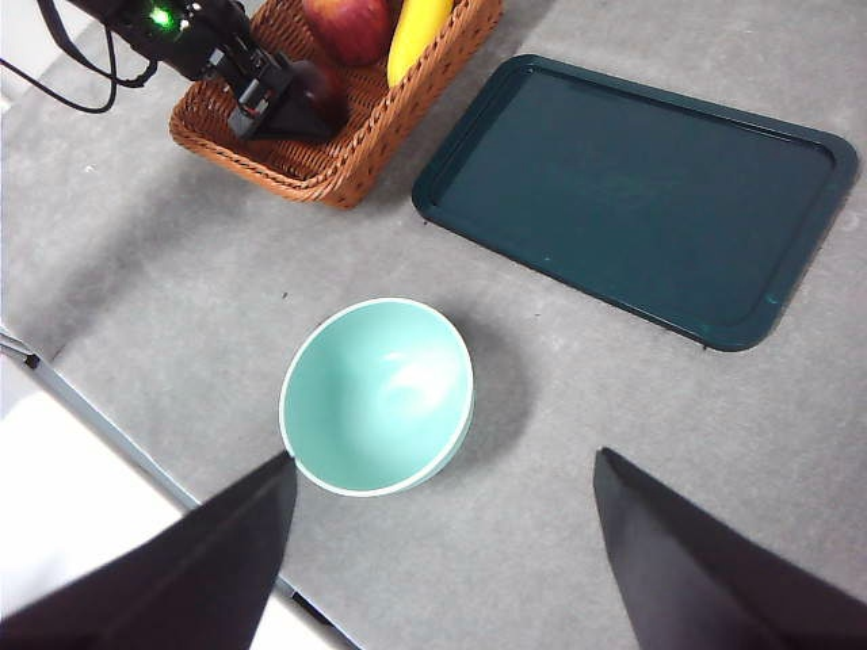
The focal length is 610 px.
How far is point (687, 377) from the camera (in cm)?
36.0
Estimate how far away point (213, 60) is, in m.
0.424
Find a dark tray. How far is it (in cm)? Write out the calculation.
Location: (682, 209)
Opposite edges: (469, 108), (809, 257)
Size in pixels = sqrt((809 - 469)^2 + (257 - 108)^2) = 371 px
True size: about 26.7 cm
Distance = focal length * true size / size in pixels = 610 * 26.7 / 371 = 43.9 cm
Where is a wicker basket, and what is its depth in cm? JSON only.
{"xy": [335, 172], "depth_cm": 42.7}
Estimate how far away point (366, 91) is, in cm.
52.9
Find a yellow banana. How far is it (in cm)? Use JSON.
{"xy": [404, 44], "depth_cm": 47.3}
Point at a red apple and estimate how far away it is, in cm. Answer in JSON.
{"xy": [354, 27], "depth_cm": 49.4}
